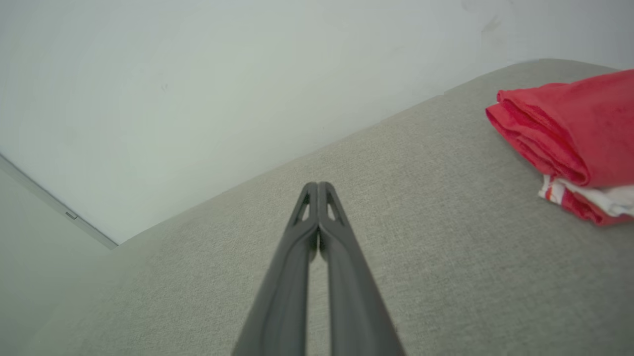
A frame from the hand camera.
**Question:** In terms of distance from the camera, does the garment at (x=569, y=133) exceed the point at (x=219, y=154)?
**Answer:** No

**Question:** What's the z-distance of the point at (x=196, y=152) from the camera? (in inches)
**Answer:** Around 28.0 in

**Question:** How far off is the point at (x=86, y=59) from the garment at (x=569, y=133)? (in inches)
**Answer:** Around 35.9 in

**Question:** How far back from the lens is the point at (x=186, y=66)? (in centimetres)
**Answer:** Around 58.8 cm

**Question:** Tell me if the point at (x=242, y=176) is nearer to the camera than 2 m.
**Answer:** Yes

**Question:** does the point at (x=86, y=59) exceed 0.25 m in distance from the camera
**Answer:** Yes

